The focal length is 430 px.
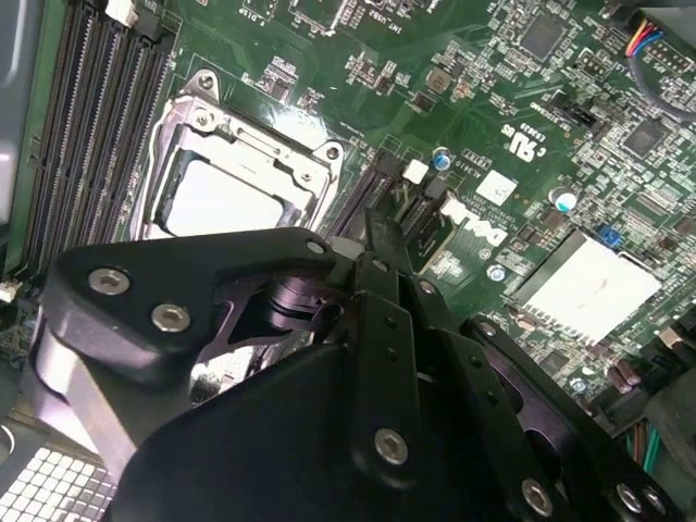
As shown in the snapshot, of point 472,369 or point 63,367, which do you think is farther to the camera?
point 472,369

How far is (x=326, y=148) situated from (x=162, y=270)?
0.356 feet

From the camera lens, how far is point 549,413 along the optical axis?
102 mm

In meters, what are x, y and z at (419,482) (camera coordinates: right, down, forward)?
(0.011, 0.033, 0.062)

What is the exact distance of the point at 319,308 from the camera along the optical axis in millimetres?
119

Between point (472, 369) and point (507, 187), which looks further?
point (507, 187)

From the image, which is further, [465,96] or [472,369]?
[465,96]

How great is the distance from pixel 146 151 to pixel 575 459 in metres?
0.183

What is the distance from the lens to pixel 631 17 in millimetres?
146

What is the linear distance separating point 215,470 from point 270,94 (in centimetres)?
14.4

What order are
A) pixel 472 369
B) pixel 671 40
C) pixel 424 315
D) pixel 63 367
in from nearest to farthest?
1. pixel 63 367
2. pixel 472 369
3. pixel 424 315
4. pixel 671 40

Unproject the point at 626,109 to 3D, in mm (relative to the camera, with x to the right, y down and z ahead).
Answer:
(106, -56, 161)

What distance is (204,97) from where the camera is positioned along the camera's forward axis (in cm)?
16.7

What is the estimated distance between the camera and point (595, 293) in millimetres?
191

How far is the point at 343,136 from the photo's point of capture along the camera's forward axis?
0.173m

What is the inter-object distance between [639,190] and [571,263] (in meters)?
0.040

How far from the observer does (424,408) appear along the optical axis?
0.087 m

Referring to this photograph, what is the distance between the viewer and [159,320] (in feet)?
0.232

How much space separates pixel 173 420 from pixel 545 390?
0.088m

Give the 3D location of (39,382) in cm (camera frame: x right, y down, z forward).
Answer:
(-5.4, 2.2, 7.5)

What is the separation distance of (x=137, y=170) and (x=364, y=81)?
0.104m

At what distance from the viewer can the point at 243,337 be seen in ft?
0.345

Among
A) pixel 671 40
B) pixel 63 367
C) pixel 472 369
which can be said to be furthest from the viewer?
pixel 671 40
